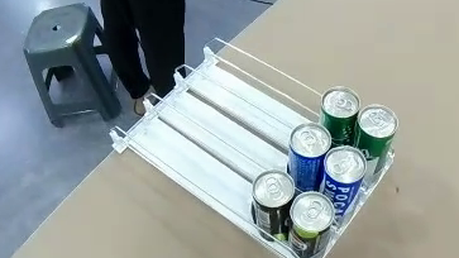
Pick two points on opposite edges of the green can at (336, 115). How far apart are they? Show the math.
Physical size ≈ 4.6 cm
Edge pixels: (321, 115), (357, 117)
Apparent size = √((357 - 321)² + (117 - 115)²) = 36 px
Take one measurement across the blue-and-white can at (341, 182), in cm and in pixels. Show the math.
Physical size ≈ 4.4 cm
Edge pixels: (324, 181), (361, 185)
Apparent size = √((361 - 324)² + (185 - 181)²) = 37 px
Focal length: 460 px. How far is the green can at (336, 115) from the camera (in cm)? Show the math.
Depth = focal length × physical size / apparent size = 460 × 4.6 / 36 = 58.8 cm
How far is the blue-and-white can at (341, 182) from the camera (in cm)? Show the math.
Depth = focal length × physical size / apparent size = 460 × 4.4 / 37 = 54.7 cm
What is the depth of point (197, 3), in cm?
225.2
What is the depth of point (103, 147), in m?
1.787
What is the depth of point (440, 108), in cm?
75.7
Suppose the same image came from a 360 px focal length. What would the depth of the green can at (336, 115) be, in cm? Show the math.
Depth = focal length × physical size / apparent size = 360 × 4.6 / 36 = 46.0 cm
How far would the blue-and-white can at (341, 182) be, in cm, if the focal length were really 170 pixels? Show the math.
Depth = focal length × physical size / apparent size = 170 × 4.4 / 37 = 20.2 cm
